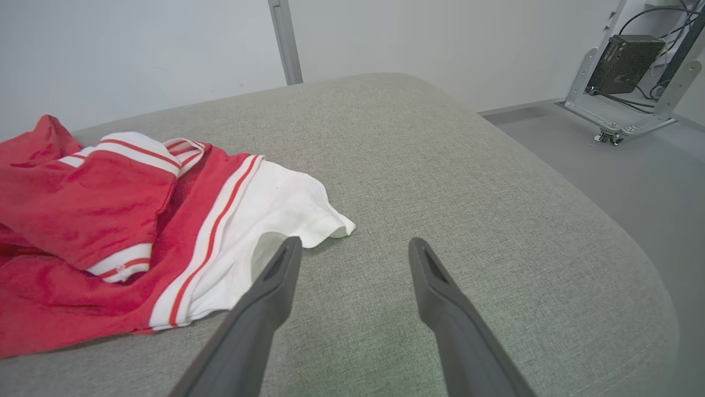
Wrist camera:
<question>How far back from the lens is the point at <458, 59>, in cm?</question>
<answer>71.9 cm</answer>
<question>Next: the point at <432, 360> or the point at <480, 189>, which is closer to the camera?</question>
<answer>the point at <432, 360></answer>
<question>farther from camera: the point at <49, 210> or the point at <173, 48>?</question>
<answer>the point at <173, 48></answer>
<question>the camera and the point at <115, 14> more than 26 cm apart? (Y/N)</question>
<answer>Y</answer>
<question>distance from camera to the point at <466, 213>, in cm?</question>
<answer>21.2 cm</answer>
<question>Compute the norm of the vector from the point at <49, 210> to the point at <173, 48>. In cm, please.</question>
<answer>49.0 cm</answer>
<question>Measure the point at <458, 59> to the point at <480, 189>, straight line. In cm, please.</question>
<answer>63.3 cm</answer>
<question>Not the pixel distance, the real one: how far is the point at <432, 360> from the point at <466, 213>, in cm?</question>
<answer>11.1 cm</answer>
